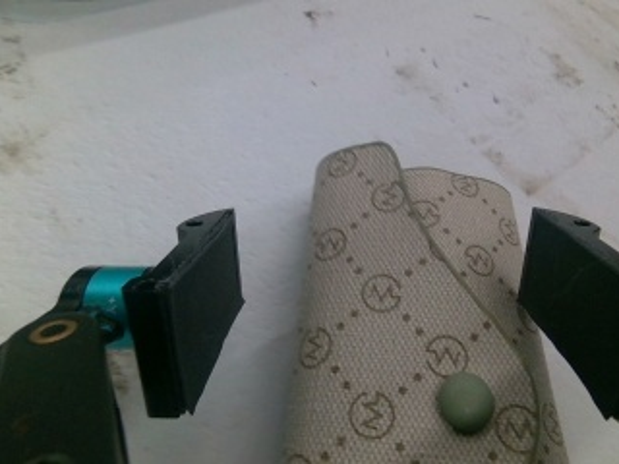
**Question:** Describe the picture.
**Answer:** Two black gripper jaws are on either side of a beige item with a brown monogram pattern and a round green button, on a stained white surface.

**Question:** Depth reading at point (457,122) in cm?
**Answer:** Point (457,122) sits about 15.9 cm away.

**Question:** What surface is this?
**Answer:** It is a white surface with dark scuffs and brownish stains.

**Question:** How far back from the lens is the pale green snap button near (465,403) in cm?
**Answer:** The pale green snap button near (465,403) sits about 8.6 cm away.

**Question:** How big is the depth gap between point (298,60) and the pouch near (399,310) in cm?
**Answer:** Estimated 7.2 cm.

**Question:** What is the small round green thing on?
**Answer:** The beige patterned item

